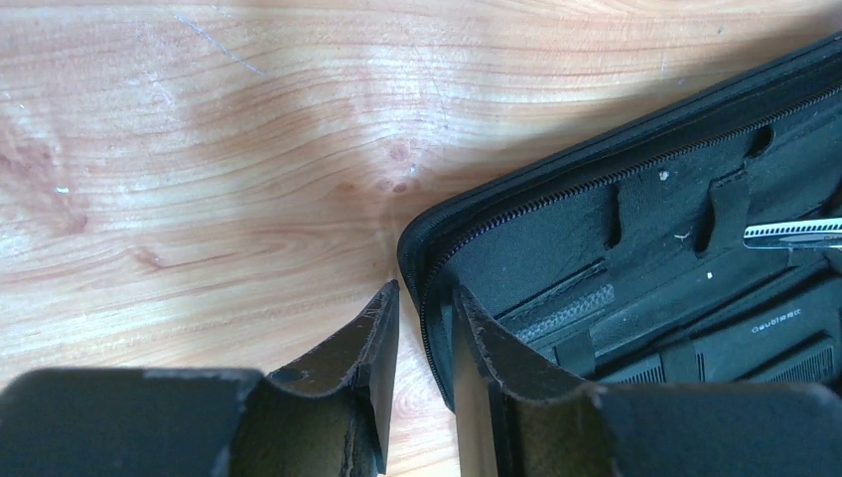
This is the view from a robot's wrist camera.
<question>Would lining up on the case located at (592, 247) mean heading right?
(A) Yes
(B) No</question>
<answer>(A)</answer>
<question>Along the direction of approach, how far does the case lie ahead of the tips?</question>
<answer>2.6 centimetres.</answer>
